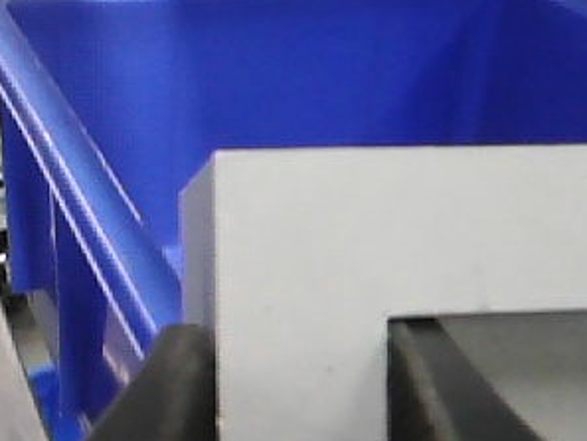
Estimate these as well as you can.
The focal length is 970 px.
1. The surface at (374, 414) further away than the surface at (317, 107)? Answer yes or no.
No
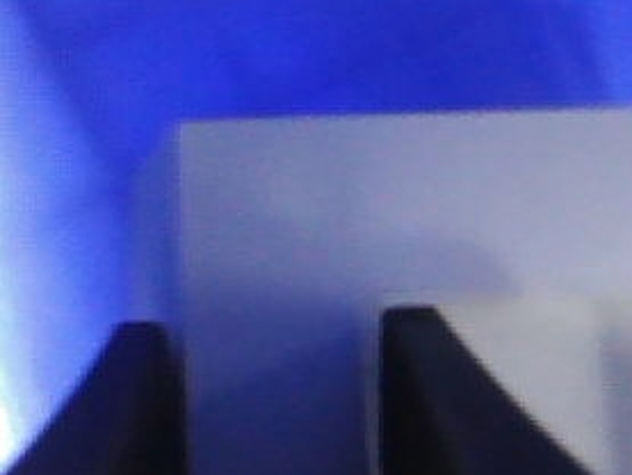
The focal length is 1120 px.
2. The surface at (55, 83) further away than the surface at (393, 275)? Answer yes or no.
Yes
